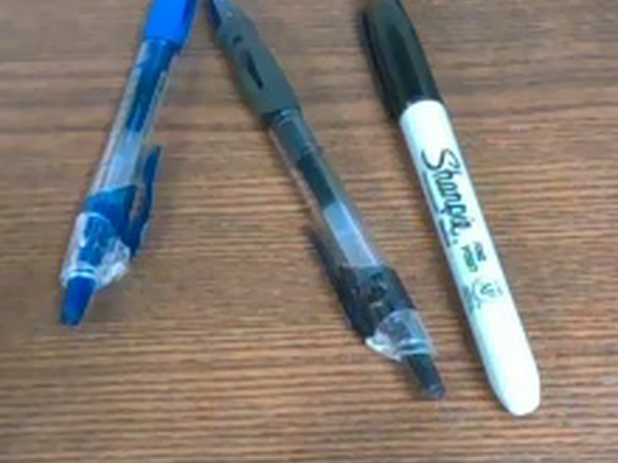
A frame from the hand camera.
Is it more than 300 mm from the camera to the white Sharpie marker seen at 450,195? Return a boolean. false
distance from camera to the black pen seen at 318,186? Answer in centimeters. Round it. 23 cm
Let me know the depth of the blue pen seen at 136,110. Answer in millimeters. 252 mm
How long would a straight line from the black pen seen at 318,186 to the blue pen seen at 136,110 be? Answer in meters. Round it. 0.06 m
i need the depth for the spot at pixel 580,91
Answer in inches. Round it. 10 in
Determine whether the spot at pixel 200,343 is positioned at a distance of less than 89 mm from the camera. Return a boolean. false
